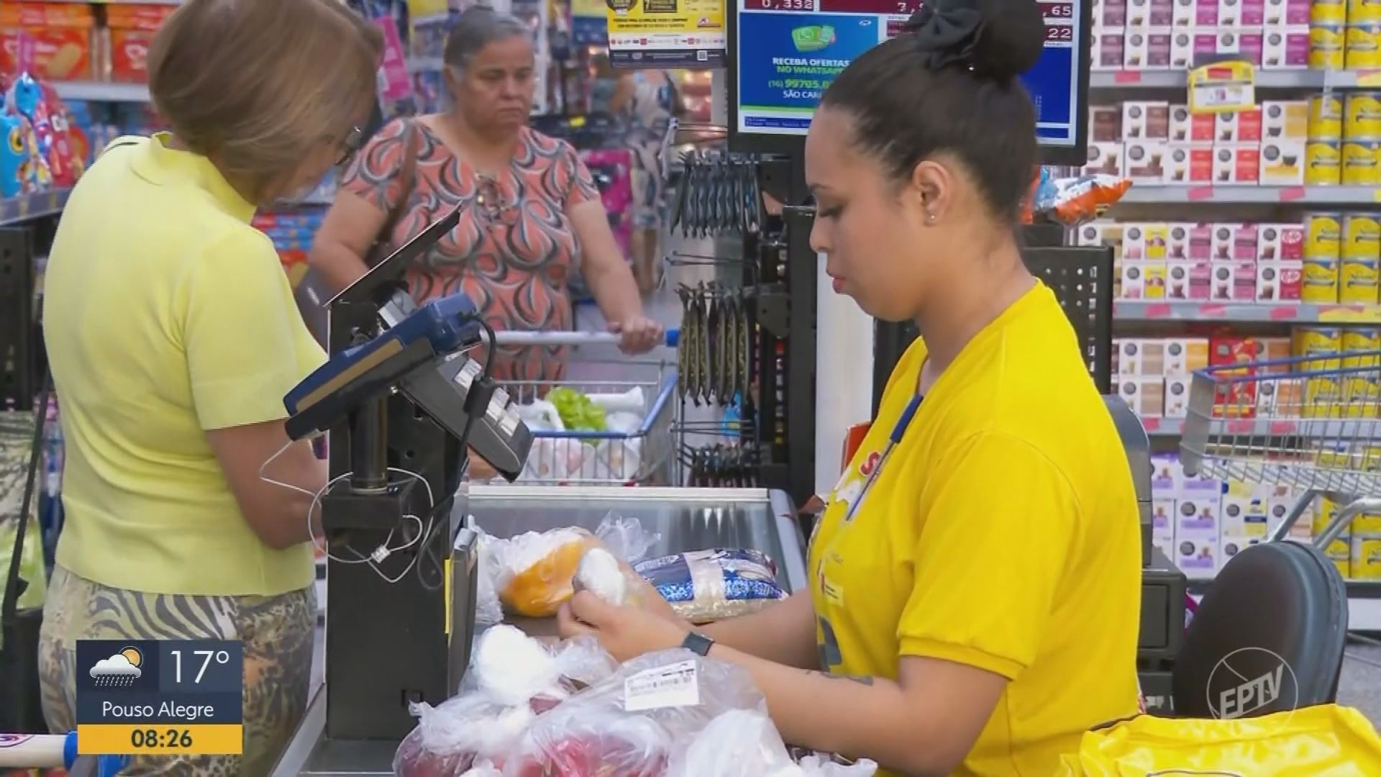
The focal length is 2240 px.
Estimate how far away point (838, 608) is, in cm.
233.0
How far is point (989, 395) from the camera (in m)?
2.193
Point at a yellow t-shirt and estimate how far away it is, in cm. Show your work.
Pixel: (992, 538)
Edge pixels: (984, 331), (1004, 775)
Apparent span = √((1004 − 984)² + (775 − 331)²) = 444 px
True span ≈ 44.1 cm
Distance from the camera = focal length × true span / apparent span = 2240 × 44.1 / 444 = 222.5 cm
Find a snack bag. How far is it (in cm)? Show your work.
Pixel: (547, 565)
Edge pixels: (475, 595), (642, 529)
Apparent span = √((642 − 475)² + (595 − 529)²) = 180 px
True span ≈ 21.7 cm
Distance from the camera = focal length × true span / apparent span = 2240 × 21.7 / 180 = 270.0 cm
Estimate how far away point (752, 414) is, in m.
3.792
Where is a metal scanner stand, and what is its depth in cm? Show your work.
Pixel: (398, 505)
Edge pixels: (373, 750), (423, 231)
Apparent span = √((423 − 373)² + (750 − 231)²) = 521 px
True span ≈ 53.3 cm
Distance from the camera = focal length × true span / apparent span = 2240 × 53.3 / 521 = 229.2 cm
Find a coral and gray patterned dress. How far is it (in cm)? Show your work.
Pixel: (489, 232)
Edge pixels: (387, 124), (570, 326)
Apparent span = √((570 − 387)² + (326 − 124)²) = 273 px
True span ≈ 52.2 cm
Distance from the camera = focal length × true span / apparent span = 2240 × 52.2 / 273 = 428.3 cm
